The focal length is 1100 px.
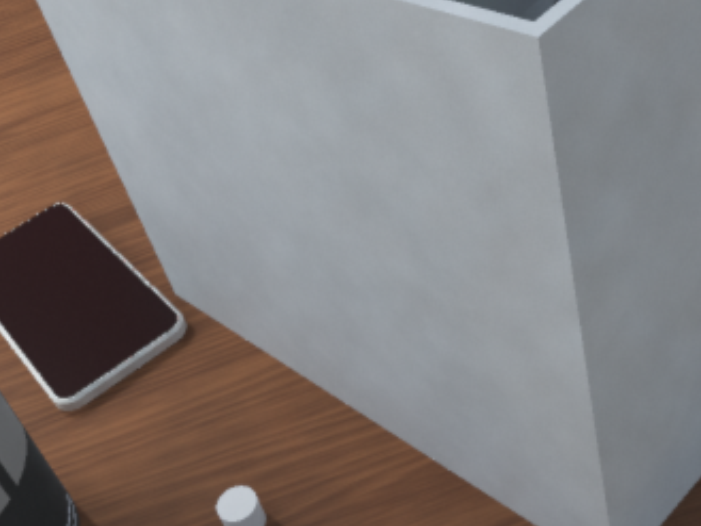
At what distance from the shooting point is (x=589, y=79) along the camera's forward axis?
26.3cm

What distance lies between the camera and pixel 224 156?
402mm

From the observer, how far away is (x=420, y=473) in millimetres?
438

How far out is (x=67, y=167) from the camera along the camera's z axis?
661mm

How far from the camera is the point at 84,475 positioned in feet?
1.56

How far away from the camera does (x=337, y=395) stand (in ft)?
1.55

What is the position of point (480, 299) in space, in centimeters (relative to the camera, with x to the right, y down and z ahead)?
(3.9, 1.1, 33.4)

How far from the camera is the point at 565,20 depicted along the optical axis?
0.25 m

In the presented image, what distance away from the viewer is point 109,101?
0.45 metres

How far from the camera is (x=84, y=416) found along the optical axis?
0.50 metres

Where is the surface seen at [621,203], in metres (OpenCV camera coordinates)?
(0.071, -0.016, 0.295)
